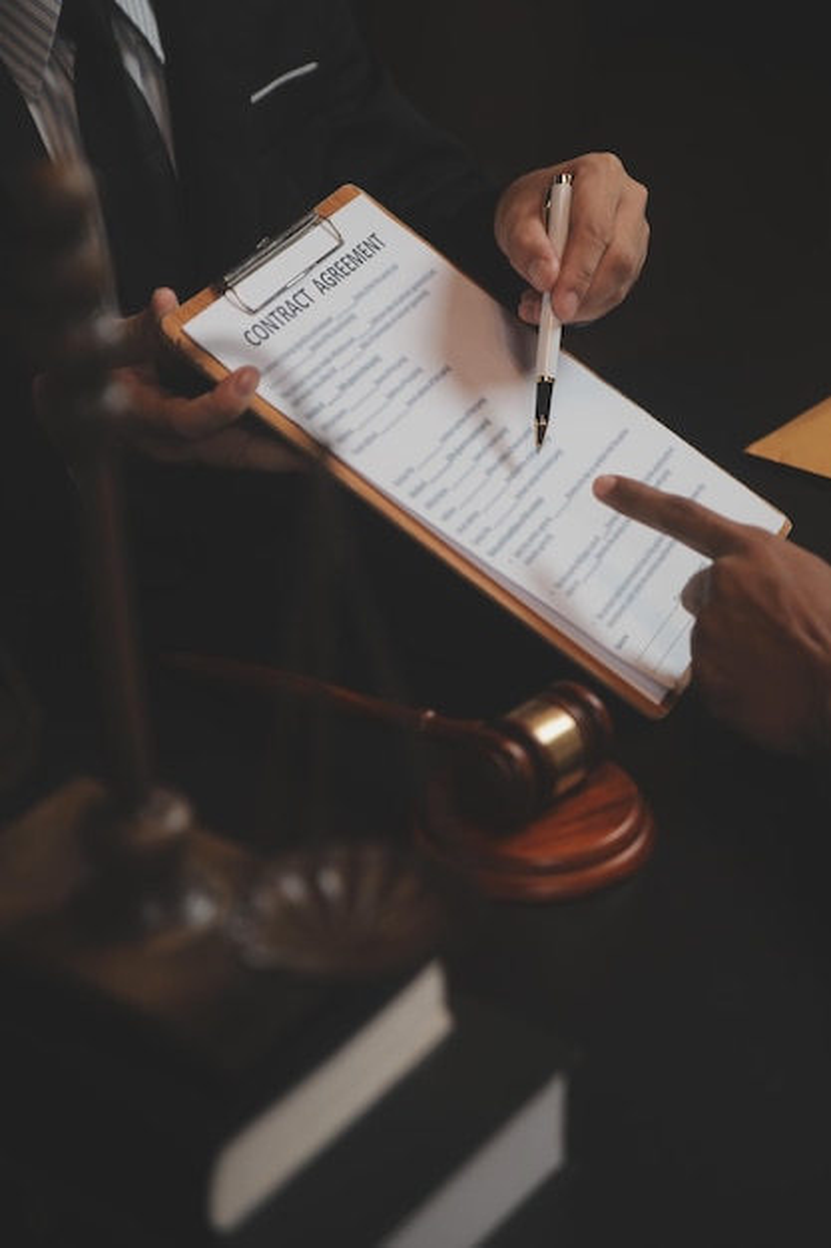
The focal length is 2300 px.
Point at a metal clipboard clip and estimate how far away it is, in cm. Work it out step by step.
Location: (270, 266)
Edges: (230, 298), (335, 226)
Size in pixels = √((335 − 230)² + (298 − 226)²) = 127 px
Actual size ≈ 6.2 cm
Depth = focal length × actual size / size in pixels = 2300 × 6.2 / 127 = 112.3 cm
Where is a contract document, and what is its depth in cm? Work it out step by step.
Location: (465, 433)
Edges: (250, 260), (686, 619)
Size in pixels = √((686 − 250)² + (619 − 260)²) = 565 px
Actual size ≈ 26.8 cm
Depth = focal length × actual size / size in pixels = 2300 × 26.8 / 565 = 109.1 cm
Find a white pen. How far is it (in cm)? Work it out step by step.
Location: (547, 312)
Edges: (539, 449), (562, 174)
Size in pixels = √((562 − 539)² + (449 − 174)²) = 276 px
Actual size ≈ 13.9 cm
Depth = focal length × actual size / size in pixels = 2300 × 13.9 / 276 = 115.8 cm
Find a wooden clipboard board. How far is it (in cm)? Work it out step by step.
Location: (355, 481)
Edges: (244, 266), (650, 716)
Size in pixels = √((650 − 244)² + (716 − 266)²) = 606 px
Actual size ≈ 27.8 cm
Depth = focal length × actual size / size in pixels = 2300 × 27.8 / 606 = 105.5 cm
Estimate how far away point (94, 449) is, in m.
0.766
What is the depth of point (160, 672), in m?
1.073
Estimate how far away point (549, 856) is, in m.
0.952
